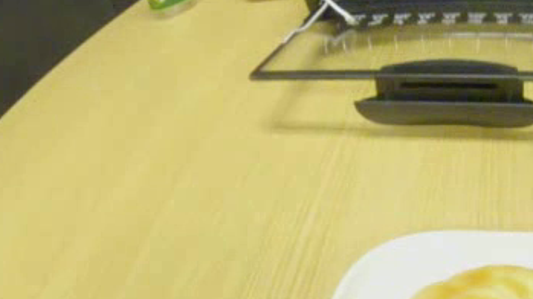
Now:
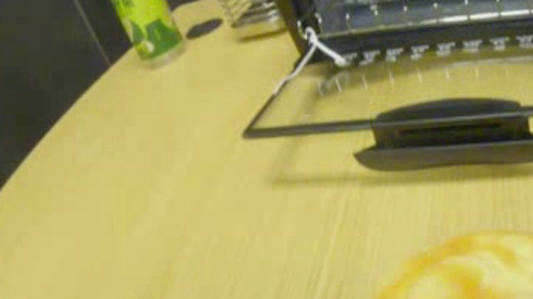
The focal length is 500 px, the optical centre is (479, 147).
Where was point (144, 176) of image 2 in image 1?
[142, 118]
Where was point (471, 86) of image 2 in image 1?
[471, 52]
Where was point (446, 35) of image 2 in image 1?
[453, 6]
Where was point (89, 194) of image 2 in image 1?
[84, 132]
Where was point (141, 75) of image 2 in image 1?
[149, 24]
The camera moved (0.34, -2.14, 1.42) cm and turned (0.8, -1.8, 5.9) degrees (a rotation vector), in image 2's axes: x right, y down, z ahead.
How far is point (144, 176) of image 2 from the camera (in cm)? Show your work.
Same point in image 1: (142, 118)
Lens distortion: too large to triangulate
Depth ≈ 34.1 cm
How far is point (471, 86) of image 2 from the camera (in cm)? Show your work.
Same point in image 1: (471, 52)
Lens distortion: too large to triangulate
Depth ≈ 36.4 cm
